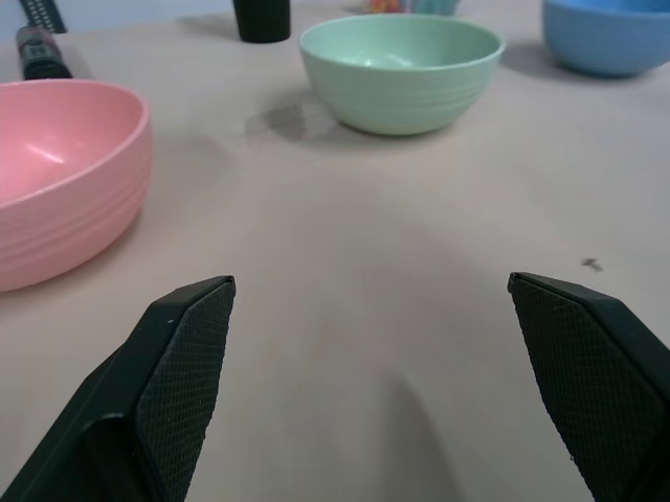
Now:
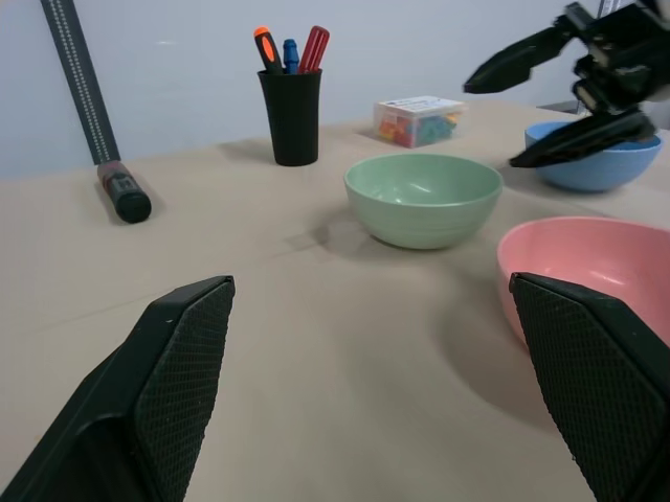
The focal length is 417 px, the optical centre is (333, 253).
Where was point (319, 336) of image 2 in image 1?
[257, 233]
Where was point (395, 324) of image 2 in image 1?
[353, 221]
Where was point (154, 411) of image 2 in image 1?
on the gripper
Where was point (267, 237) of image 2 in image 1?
[214, 120]
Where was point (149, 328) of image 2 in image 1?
on the gripper
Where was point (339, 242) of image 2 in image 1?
[300, 125]
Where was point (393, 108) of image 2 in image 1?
out of view
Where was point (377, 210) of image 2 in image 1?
[341, 78]
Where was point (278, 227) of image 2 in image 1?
[230, 108]
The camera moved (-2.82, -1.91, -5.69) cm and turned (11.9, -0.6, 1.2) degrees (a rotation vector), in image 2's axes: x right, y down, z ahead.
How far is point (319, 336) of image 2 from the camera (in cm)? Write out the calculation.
Same point in image 1: (257, 233)
Lens distortion: small
With the camera's turn undone = (257, 233) rotated by (-11.9, 0.6, -1.2) degrees = (261, 322)
Parallax in x = 261 - 319 = -58 px
Pixels from centre = 261 - 333 = -72 px
Depth = (focal length * move right - pixels from centre * move ahead) / parallax = (417 * (-2.82) - (-72) * (-5.69)) / (-58) = (-1175.94 - 409.68) / (-58) = -1585.62 / (-58) = 27.3 cm
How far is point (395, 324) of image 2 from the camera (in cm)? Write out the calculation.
Same point in image 1: (353, 221)
Lens distortion: small
With the camera's turn undone = (353, 221) rotated by (-11.9, 0.6, -1.2) degrees = (358, 308)
Parallax in x = 358 - 395 = -37 px
Pixels from centre = 358 - 333 = 25 px
Depth = (focal length * move right - pixels from centre * move ahead) / parallax = (417 * (-2.82) - 25 * (-5.69)) / (-37) = (-1175.94 - (-142.25)) / (-37) = -1033.69 / (-37) = 27.9 cm
